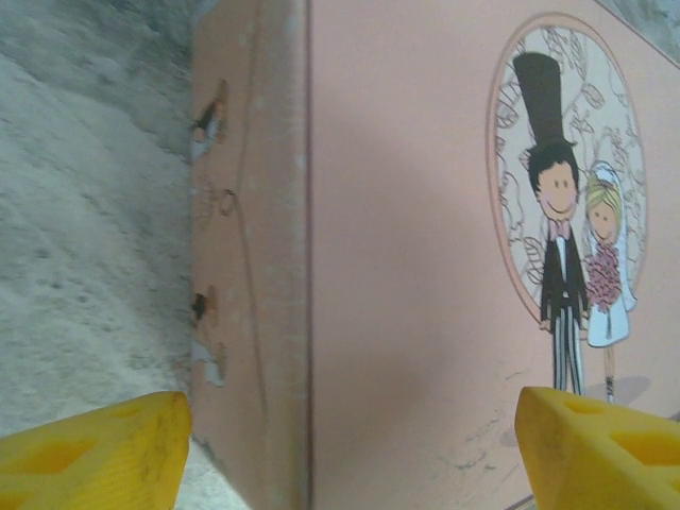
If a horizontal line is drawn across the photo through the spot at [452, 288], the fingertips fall below it.
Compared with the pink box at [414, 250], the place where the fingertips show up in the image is lower.
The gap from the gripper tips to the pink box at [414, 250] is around 3.9 cm.
